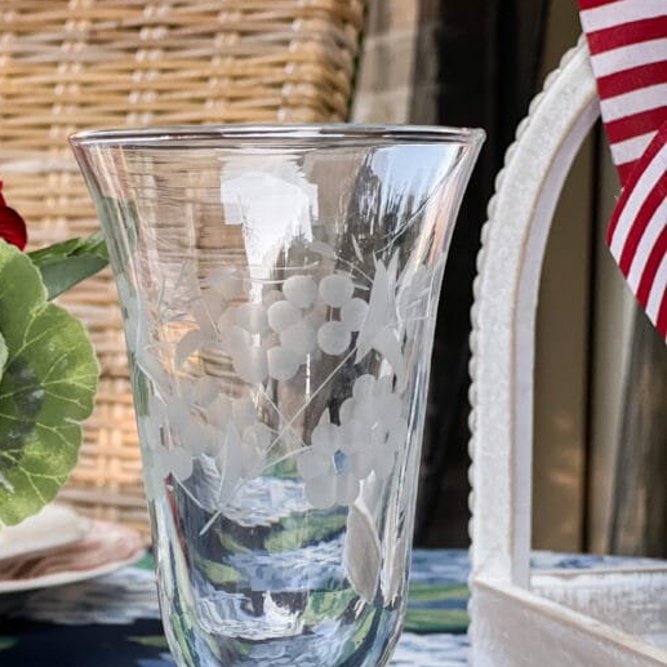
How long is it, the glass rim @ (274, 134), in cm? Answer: 8.6
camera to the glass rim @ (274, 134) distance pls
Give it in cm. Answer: 52.0
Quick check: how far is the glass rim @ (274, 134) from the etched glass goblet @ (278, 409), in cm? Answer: 5.8
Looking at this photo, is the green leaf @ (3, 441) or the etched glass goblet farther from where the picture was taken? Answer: green leaf
